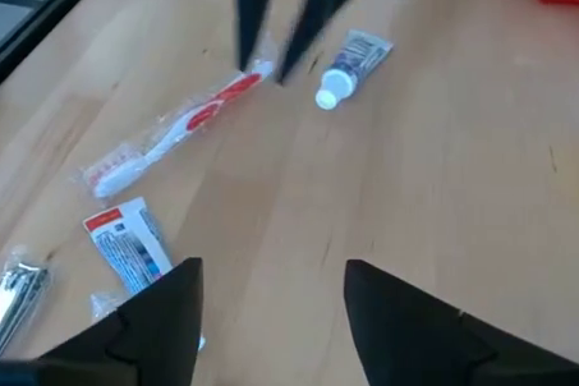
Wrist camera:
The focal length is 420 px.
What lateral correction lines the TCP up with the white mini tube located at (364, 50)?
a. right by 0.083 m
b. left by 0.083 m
a.
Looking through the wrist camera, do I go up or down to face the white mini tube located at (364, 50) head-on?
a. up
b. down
a.
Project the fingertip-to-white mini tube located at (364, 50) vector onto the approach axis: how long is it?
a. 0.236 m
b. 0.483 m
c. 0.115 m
a.
